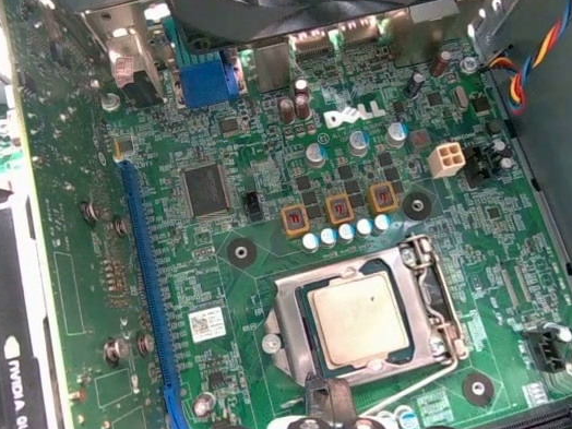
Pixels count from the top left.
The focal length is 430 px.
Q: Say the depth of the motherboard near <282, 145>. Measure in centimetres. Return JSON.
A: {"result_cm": 18.5}
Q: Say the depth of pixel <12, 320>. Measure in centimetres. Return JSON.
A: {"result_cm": 10.1}
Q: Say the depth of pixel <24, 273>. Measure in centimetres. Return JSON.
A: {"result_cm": 10.3}
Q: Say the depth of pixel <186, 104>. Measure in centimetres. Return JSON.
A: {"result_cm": 18.7}
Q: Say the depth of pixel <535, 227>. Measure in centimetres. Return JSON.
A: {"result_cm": 17.4}
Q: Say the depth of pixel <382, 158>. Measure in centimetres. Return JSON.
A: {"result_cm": 18.2}
